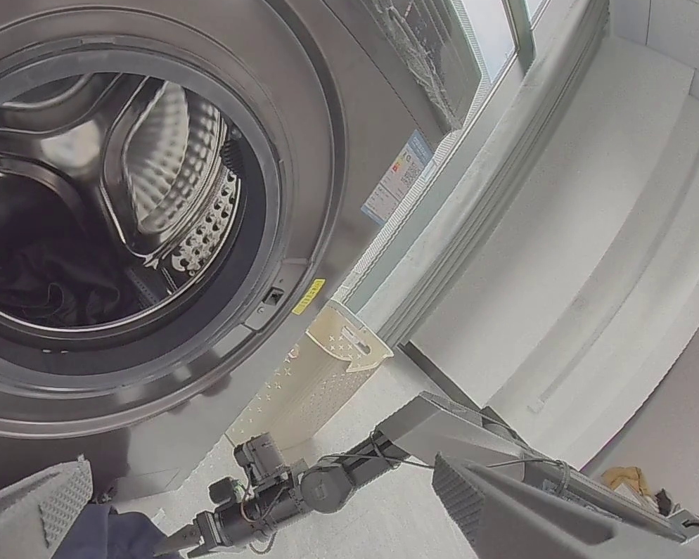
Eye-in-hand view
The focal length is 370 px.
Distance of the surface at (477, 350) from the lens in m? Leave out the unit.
2.39
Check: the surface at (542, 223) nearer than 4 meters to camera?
yes
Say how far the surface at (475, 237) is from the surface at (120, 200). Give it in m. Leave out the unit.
2.08
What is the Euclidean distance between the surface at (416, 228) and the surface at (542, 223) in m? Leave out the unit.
0.91
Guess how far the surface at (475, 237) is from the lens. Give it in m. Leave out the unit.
2.24
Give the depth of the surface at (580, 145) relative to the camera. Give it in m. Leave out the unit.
2.20
